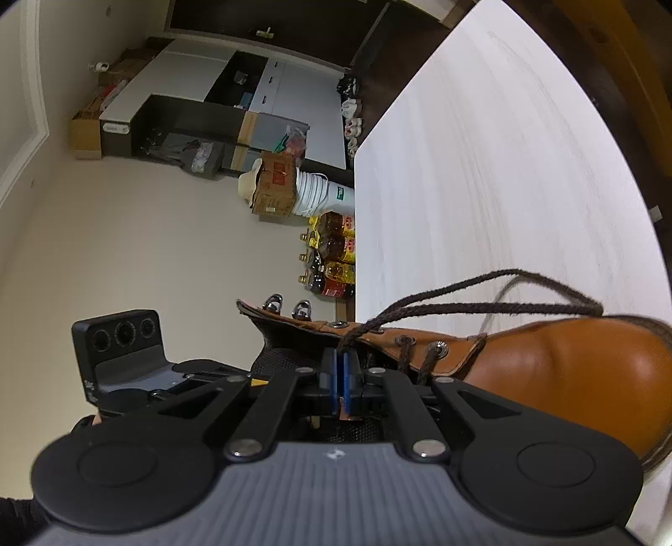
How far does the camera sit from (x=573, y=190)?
149mm

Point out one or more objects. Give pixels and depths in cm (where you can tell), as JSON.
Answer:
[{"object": "dark lace", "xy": [462, 309]}, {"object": "white table", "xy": [483, 177], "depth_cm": 22.7}]

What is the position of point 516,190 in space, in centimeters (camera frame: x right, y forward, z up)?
(13.1, 19.5, 7.1)

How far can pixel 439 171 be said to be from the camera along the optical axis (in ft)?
0.931

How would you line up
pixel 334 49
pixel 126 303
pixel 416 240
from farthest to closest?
pixel 334 49 → pixel 126 303 → pixel 416 240

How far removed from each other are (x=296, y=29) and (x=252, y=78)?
2.161 ft

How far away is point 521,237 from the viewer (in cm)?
18.8

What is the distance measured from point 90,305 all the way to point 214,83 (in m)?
1.835

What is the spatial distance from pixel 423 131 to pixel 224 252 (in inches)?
66.11

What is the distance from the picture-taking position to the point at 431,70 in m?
0.311

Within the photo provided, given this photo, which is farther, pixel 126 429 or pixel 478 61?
pixel 478 61

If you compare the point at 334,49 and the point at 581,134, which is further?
the point at 334,49

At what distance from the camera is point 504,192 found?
0.677ft

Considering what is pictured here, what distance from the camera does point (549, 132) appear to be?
16.3cm

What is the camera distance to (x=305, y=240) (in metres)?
1.948

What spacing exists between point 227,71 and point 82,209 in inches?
66.22

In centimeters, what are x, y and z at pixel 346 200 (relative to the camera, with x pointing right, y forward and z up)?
(4.7, 198.7, 56.8)

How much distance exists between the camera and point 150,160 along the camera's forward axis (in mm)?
1782
